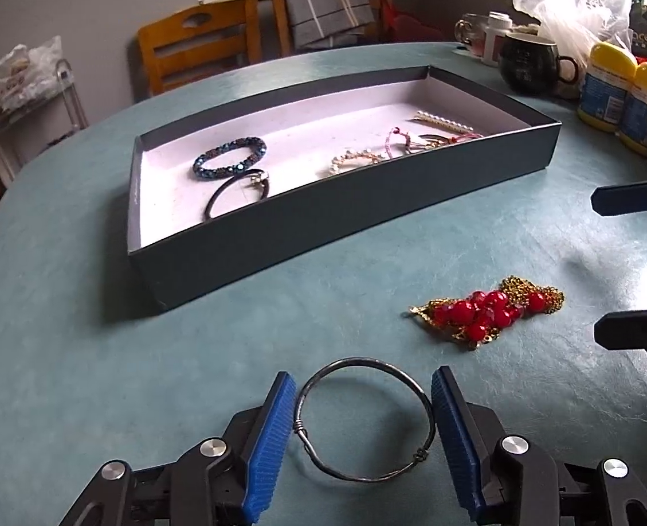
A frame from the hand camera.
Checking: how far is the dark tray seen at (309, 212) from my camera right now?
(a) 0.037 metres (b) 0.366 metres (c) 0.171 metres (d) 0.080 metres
c
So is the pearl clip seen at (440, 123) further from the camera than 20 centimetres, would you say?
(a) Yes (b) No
a
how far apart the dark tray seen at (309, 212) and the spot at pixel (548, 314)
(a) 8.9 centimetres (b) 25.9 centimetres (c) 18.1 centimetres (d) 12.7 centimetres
d
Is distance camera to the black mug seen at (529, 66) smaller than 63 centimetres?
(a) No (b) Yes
b
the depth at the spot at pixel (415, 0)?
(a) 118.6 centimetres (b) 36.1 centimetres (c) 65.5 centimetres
a
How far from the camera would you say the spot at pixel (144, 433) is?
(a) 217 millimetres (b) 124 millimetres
b
